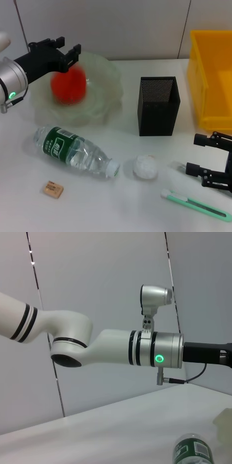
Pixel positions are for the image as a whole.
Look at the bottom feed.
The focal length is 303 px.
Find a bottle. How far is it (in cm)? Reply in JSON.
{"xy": [194, 451], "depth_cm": 41.4}
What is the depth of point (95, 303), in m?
0.889
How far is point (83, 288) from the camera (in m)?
0.875
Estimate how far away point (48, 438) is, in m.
0.712
